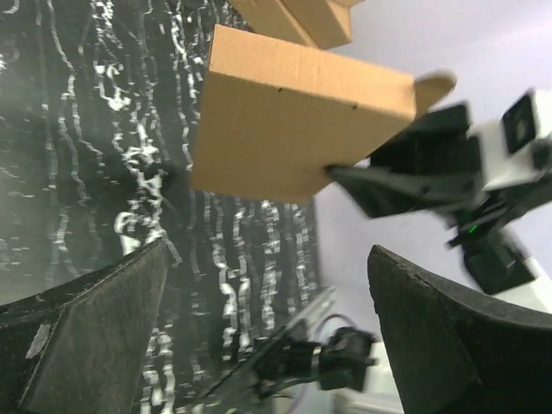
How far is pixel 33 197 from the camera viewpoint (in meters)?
0.24

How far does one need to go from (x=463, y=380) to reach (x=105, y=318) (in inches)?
3.59

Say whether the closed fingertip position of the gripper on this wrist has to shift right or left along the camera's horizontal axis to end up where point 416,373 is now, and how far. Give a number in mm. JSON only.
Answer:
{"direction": "right", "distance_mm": 45}

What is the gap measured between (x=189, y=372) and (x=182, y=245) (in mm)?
138

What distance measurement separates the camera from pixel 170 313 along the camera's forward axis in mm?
347

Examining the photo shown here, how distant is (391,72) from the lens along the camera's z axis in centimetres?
21.2

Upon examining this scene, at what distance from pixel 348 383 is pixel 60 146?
469 millimetres

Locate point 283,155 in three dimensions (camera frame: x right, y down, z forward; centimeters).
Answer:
(1.1, -4.3, 27.3)

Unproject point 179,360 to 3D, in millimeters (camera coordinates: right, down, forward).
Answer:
(-95, 160, 355)

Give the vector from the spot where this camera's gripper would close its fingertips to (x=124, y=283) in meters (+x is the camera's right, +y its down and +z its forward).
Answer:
(-0.044, 0.004, -0.043)

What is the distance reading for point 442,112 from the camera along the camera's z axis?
295mm

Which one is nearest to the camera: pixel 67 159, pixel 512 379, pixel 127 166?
pixel 512 379

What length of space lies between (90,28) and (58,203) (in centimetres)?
15.4

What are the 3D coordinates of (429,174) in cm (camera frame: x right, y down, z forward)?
(14.4, -3.1, 30.3)

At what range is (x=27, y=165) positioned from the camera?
0.23 meters

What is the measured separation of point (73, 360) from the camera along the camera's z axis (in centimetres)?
7.9

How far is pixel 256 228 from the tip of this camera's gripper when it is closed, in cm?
37.5

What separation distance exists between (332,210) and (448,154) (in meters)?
0.51

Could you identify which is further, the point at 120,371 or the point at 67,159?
the point at 67,159

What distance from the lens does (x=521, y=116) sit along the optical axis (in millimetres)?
265

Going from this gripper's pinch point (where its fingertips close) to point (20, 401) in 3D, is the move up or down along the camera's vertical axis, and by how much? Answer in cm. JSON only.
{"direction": "down", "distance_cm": 1.9}

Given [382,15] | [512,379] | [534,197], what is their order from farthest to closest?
[382,15] > [534,197] > [512,379]

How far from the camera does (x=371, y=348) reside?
0.51 metres

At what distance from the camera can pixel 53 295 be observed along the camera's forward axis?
0.284 feet

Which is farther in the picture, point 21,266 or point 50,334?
point 21,266

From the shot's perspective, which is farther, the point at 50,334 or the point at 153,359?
the point at 153,359

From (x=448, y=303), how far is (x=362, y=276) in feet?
2.47
